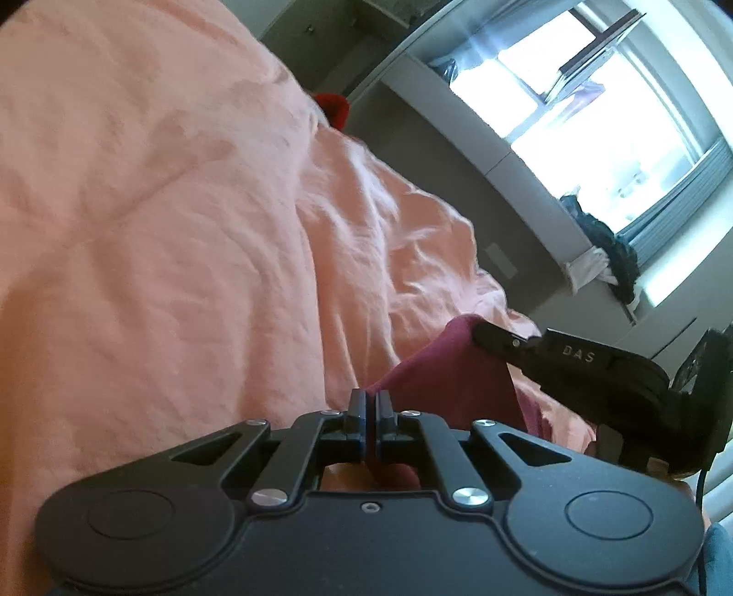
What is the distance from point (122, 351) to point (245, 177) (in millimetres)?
158

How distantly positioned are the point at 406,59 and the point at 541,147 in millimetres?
1192

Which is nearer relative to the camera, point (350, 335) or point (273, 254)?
point (273, 254)

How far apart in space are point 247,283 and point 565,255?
5.507 feet

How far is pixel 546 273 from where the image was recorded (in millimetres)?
1785

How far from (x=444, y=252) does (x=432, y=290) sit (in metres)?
0.115

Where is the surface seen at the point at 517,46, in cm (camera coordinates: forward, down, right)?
(157.5, -176.7, 95.2)

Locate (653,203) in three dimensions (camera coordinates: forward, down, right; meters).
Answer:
(1.609, -0.747, 1.863)

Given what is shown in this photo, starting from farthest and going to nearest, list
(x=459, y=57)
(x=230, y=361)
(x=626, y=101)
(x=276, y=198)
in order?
(x=626, y=101) → (x=459, y=57) → (x=276, y=198) → (x=230, y=361)

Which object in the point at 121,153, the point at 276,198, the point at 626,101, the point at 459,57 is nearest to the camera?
the point at 121,153

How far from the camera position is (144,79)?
6.69 inches

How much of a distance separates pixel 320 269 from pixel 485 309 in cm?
23.9

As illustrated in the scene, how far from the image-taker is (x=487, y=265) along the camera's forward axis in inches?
82.46

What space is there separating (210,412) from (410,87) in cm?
169.8

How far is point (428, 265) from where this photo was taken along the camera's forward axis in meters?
0.408

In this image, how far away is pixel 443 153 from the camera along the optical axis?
6.047ft

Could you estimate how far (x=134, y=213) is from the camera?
11.3 centimetres

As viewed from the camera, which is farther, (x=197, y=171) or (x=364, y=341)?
(x=364, y=341)

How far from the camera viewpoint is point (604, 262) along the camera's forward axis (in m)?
1.374

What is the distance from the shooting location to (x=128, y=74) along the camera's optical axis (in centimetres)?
15.2

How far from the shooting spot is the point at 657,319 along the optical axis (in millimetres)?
1425

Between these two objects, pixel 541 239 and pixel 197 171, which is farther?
pixel 541 239

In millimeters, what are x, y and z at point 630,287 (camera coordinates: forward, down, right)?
(1405, -150, 1337)
